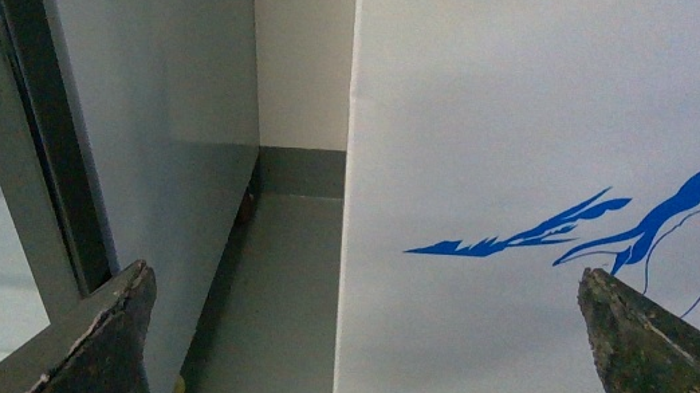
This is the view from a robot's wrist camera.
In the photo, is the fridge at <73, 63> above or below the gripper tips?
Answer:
Above.
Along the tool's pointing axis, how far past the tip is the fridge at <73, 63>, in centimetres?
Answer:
23.9 cm.
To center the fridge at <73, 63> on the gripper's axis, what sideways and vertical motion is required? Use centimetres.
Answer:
15.9 cm to the left, 3.7 cm down.
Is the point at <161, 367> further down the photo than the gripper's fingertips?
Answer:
Yes.
